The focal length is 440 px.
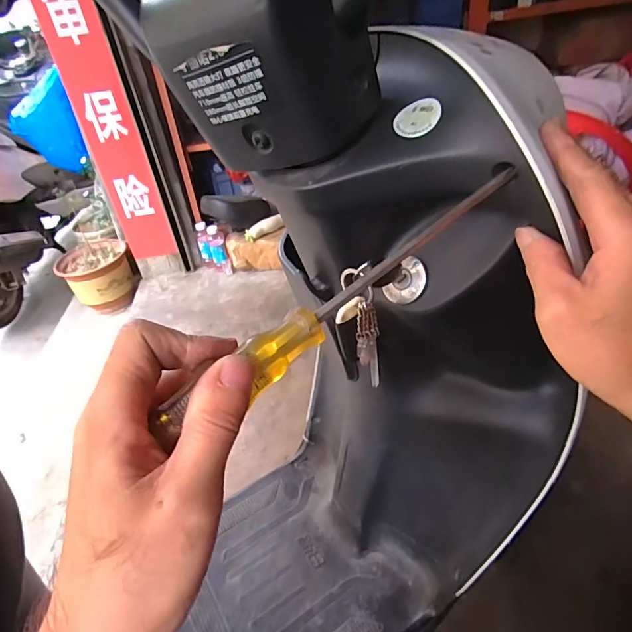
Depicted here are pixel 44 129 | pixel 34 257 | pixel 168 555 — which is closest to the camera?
pixel 168 555

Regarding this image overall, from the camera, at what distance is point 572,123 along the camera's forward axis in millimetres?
1317

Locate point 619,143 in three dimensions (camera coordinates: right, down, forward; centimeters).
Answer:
(95.1, -54.1, 136.2)

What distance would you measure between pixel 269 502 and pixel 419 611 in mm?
269

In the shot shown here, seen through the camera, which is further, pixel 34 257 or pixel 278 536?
pixel 34 257

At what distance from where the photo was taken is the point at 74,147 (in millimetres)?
1987

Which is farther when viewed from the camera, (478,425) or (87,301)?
(87,301)

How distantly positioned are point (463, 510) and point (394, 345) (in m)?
0.25

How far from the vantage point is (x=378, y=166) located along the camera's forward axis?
0.27 m

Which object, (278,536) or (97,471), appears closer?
(97,471)

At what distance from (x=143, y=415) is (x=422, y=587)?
551mm

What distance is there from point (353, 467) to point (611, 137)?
1.39m

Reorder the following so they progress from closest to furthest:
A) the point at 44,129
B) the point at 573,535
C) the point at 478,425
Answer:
the point at 478,425, the point at 573,535, the point at 44,129

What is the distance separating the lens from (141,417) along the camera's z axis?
17.9 cm

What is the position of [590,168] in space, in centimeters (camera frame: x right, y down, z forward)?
(13.9, -7.5, 22.0)

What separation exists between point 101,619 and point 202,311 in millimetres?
1625

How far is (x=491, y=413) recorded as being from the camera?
44.5 centimetres

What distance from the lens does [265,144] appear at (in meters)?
0.27

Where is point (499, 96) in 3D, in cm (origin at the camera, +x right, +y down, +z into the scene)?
(10.0, -11.9, 23.6)

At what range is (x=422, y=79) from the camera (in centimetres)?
27.1

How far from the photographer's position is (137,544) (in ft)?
0.50

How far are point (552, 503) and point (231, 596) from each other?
677 mm

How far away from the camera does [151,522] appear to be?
154 millimetres
